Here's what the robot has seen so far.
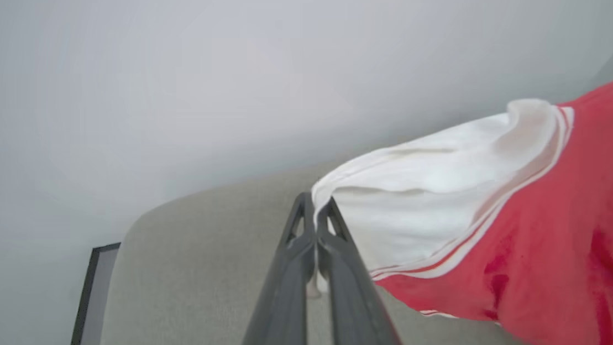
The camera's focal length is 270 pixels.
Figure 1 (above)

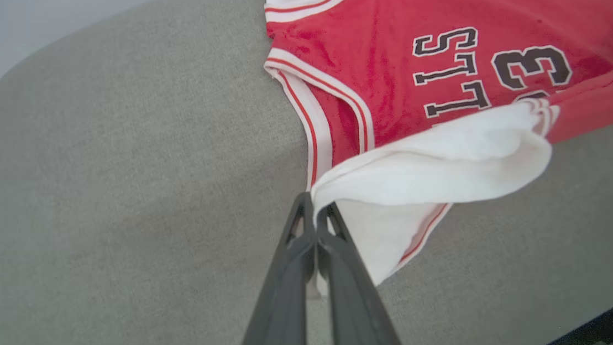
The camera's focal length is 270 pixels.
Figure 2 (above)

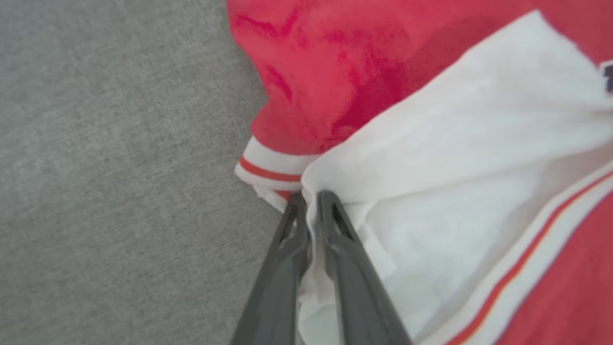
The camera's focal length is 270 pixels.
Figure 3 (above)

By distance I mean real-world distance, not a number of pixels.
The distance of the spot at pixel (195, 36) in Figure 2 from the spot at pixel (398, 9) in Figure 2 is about 22.0 cm.
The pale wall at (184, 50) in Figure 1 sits 38.1 cm from the camera.
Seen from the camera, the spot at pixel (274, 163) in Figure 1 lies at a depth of 59.6 cm.
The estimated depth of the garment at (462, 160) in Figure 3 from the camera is 10.3 cm.
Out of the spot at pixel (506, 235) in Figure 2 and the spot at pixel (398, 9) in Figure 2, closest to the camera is the spot at pixel (506, 235) in Figure 2.
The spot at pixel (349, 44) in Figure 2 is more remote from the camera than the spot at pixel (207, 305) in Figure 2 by 4.3 cm.
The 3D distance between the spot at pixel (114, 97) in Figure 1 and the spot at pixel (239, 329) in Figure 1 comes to 38.5 cm.
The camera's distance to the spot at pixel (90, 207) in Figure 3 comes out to 10.0 cm.
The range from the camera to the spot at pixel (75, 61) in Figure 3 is 10.3 cm.
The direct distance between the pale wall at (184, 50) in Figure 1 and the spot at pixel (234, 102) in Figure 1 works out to 10.9 cm.
